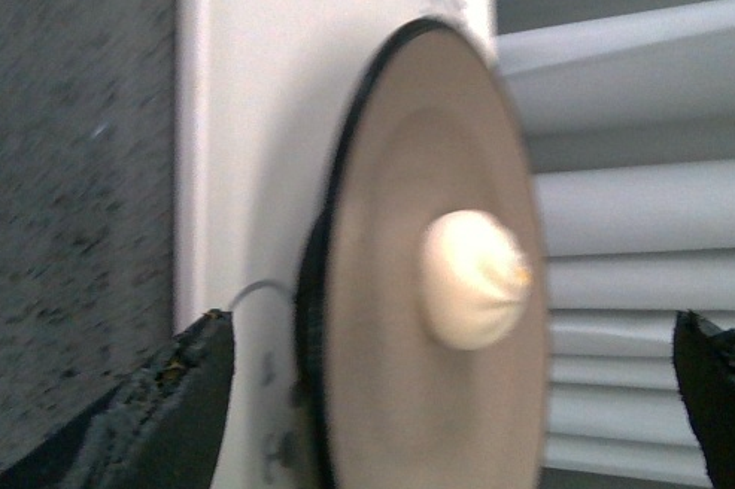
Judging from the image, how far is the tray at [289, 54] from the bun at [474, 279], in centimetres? 11.1 cm.
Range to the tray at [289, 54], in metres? 0.221 m.
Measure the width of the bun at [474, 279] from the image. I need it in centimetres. 4.7 cm.
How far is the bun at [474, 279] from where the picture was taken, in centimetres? 23.4 cm.
